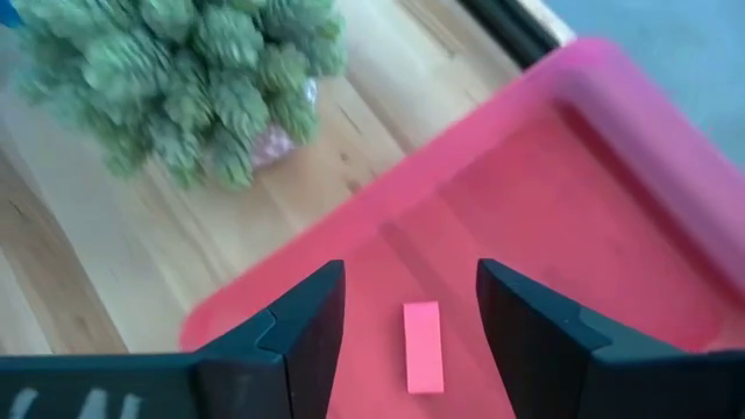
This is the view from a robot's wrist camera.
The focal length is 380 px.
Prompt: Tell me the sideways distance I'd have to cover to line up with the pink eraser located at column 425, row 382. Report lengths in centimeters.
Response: 1.7 centimeters to the right.

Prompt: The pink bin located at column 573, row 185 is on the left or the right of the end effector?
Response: Right.

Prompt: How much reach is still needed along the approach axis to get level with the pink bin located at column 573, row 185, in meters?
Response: 0.136 meters.

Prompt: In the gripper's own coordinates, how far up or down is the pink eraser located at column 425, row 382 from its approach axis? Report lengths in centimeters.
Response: 11.6 centimeters down.

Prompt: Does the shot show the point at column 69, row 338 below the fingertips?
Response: Yes.

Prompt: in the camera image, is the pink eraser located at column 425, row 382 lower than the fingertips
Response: Yes.

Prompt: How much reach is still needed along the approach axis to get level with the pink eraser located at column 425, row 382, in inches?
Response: 3.0 inches.

